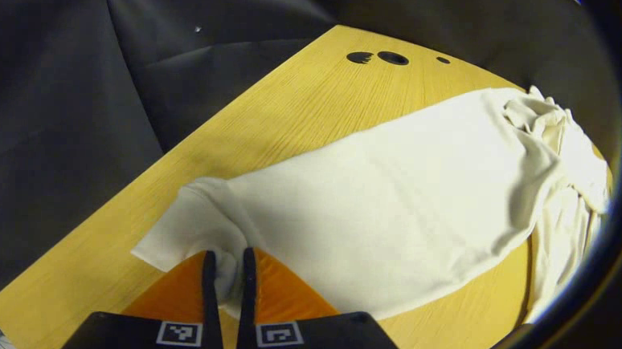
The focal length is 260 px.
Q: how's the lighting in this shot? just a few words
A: bright table, dark surroundings
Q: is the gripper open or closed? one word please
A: closed
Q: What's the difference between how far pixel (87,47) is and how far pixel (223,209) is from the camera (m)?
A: 0.113 meters.
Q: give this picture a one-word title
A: cloth
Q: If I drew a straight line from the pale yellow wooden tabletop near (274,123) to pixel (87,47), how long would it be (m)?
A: 0.417 meters.
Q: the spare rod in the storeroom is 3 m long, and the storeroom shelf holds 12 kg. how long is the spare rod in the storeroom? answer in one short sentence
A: the spare rod is 3 m long.
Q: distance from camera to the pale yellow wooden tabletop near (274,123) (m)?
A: 0.261 meters.
